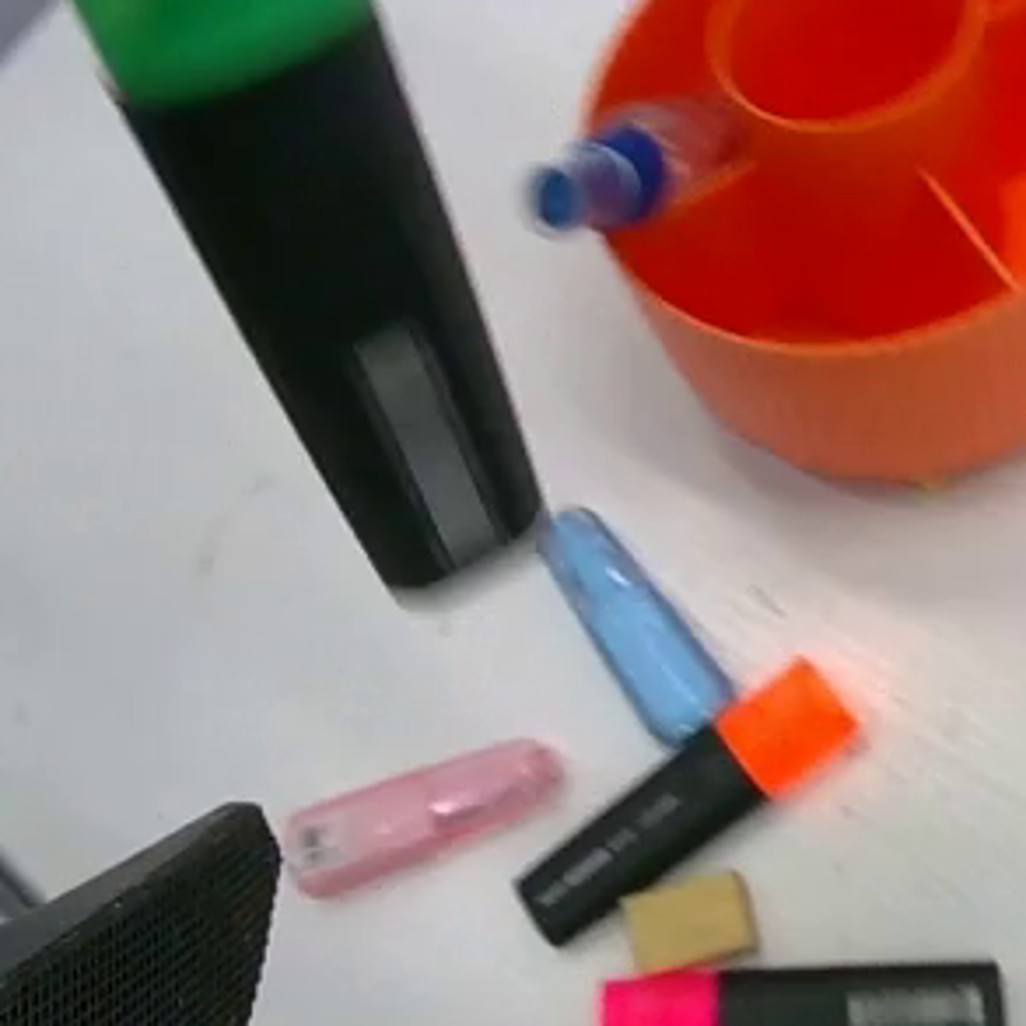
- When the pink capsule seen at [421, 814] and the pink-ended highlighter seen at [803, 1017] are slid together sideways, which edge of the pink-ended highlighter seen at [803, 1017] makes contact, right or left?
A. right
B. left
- B. left
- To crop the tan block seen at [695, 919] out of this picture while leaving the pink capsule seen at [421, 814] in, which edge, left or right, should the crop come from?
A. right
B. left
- A. right
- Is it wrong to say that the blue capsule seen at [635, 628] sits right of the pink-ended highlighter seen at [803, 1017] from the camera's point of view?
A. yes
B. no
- A. yes
